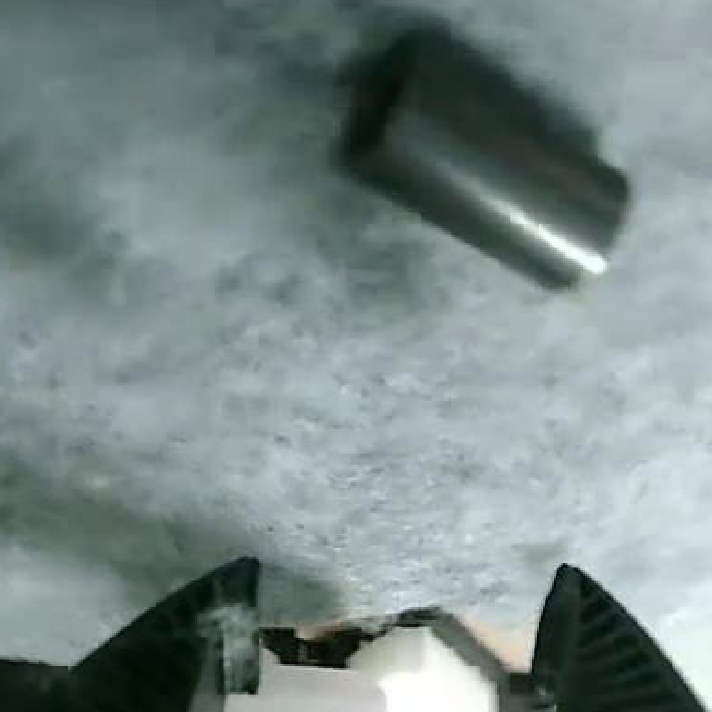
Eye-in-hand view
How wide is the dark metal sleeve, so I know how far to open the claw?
2 centimetres

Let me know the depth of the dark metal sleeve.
10 centimetres

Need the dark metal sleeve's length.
4 centimetres

